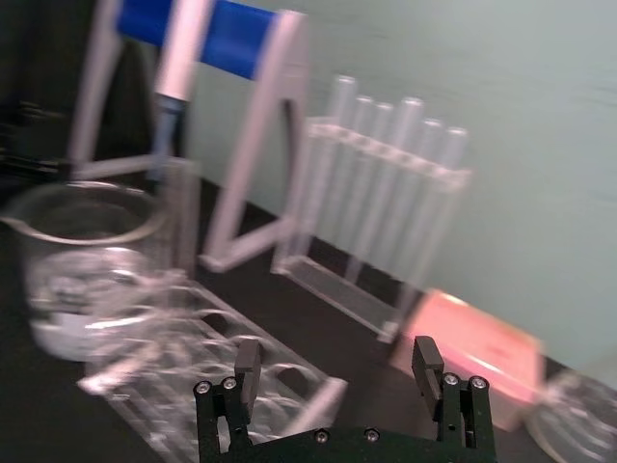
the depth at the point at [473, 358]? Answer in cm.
33.8 centimetres
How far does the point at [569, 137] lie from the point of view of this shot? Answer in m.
0.586 metres
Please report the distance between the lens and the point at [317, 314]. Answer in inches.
16.3 inches
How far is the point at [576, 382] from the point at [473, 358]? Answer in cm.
8.7 centimetres
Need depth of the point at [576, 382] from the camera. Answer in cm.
32.6 centimetres
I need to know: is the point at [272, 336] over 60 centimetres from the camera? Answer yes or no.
no
